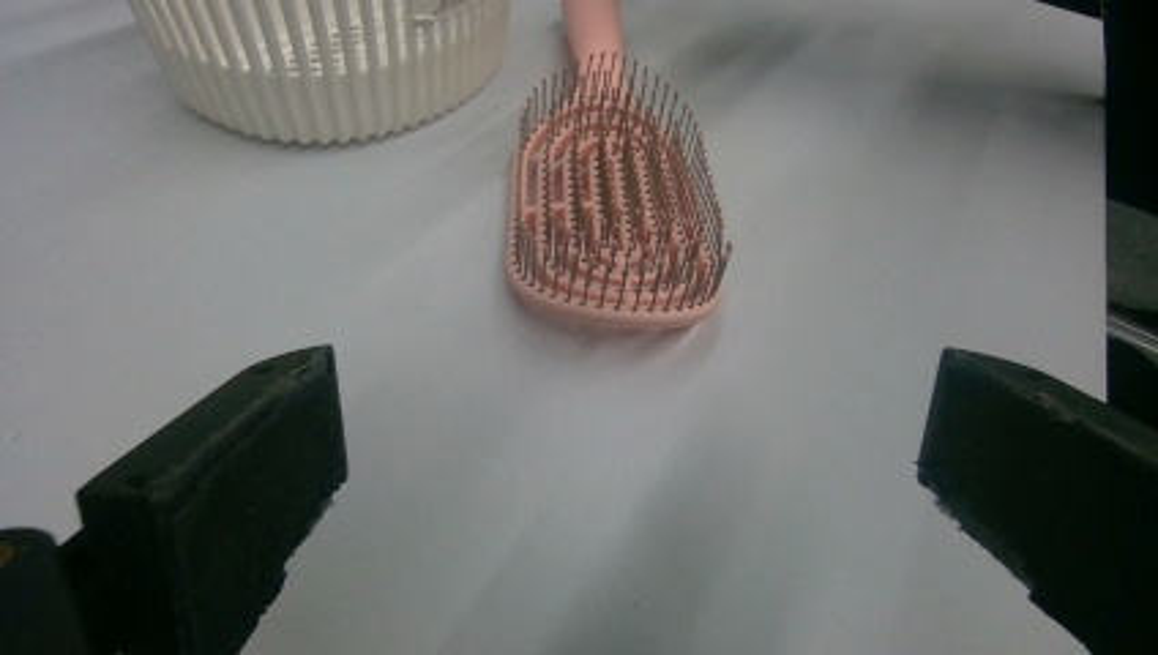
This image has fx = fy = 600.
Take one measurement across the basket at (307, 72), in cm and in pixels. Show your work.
Real span ≈ 12.5 cm
Edge pixels: (165, 72), (492, 72)
Span in pixels = 492 − 165 = 327 px
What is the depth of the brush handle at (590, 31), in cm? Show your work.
Real span ≈ 2.6 cm
Edge pixels: (566, 31), (621, 31)
Span in pixels = 621 − 566 = 55 px
Depth = focal length × real span ÷ span in pixels = 600 × 2.6 ÷ 55 = 28.4 cm
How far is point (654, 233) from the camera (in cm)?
20.1
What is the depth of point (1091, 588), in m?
0.064
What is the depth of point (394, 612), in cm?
13.3
